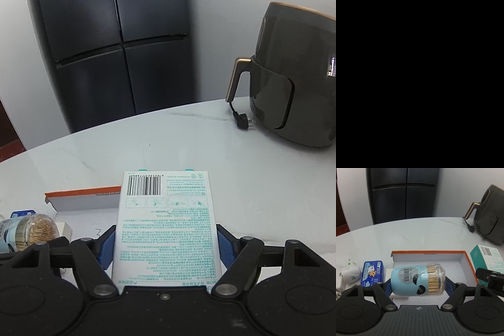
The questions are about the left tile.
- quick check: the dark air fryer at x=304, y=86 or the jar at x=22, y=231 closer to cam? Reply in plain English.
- Going with the jar.
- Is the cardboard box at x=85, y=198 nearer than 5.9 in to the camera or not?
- no
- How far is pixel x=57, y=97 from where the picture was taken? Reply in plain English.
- Its depth is about 42.9 in.
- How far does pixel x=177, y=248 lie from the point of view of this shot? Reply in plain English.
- That's 4.5 in.
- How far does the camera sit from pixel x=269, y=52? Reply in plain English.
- Close to 13.7 in.
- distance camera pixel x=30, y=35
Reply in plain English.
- About 30.4 in from the camera.
